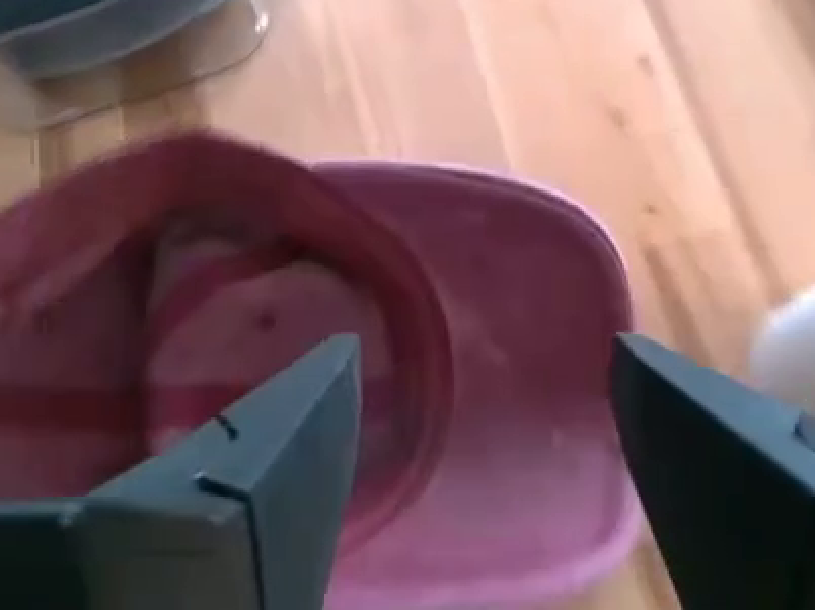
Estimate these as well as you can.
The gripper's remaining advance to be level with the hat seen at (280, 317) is 152 mm.
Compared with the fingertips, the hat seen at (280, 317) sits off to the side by 74 mm left.
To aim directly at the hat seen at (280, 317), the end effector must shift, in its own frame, down.
